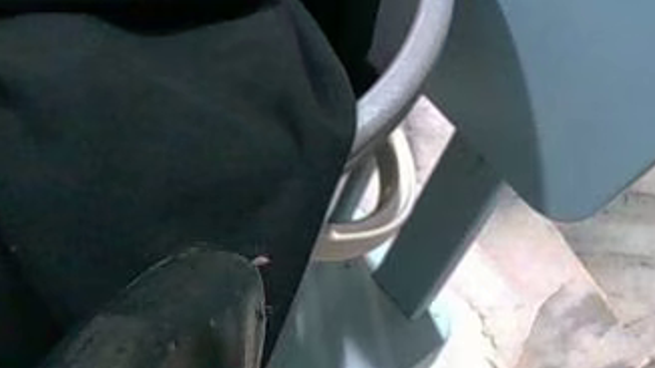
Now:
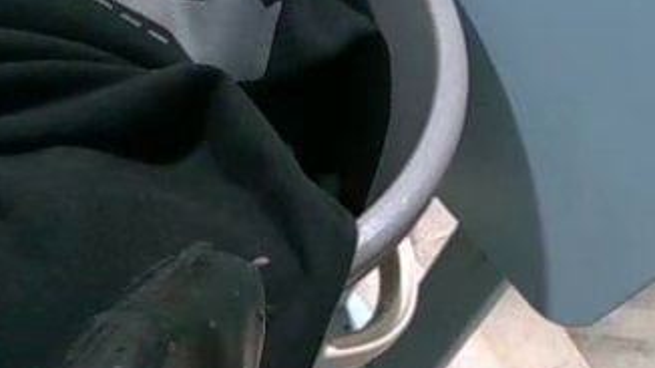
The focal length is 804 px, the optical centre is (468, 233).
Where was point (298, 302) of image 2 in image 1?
[298, 182]
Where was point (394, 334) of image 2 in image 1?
[396, 224]
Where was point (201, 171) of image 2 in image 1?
[204, 59]
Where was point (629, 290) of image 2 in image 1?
[624, 181]
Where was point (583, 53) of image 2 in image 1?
out of view
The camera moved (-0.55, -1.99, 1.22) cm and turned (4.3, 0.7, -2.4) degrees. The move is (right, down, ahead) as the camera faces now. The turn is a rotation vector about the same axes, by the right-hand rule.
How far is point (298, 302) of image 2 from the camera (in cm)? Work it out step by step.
In image 1: (298, 182)
Lens distortion: small
Without the rotation = (298, 182) rotated by (-4.3, -0.7, 2.4) degrees = (289, 235)
Parallax in y = 235 - 302 = -67 px
Pixels from centre = 235 - 233 = 2 px
Depth = (focal length * move down - pixels from centre * move ahead) / parallax = (804 * (-1.99) - 2 * 1.22) / (-67) = (-1599.96 - 2.44) / (-67) = -1602.4 / (-67) = 23.9 cm
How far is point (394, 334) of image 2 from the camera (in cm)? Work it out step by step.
In image 1: (396, 224)
Lens distortion: small
Without the rotation = (396, 224) rotated by (-4.3, -0.7, 2.4) degrees = (385, 281)
Parallax in y = 281 - 334 = -53 px
Pixels from centre = 281 - 233 = 48 px
Depth = (focal length * move down - pixels from centre * move ahead) / parallax = (804 * (-1.99) - 48 * 1.22) / (-53) = (-1599.96 - 58.56) / (-53) = -1658.52 / (-53) = 31.3 cm
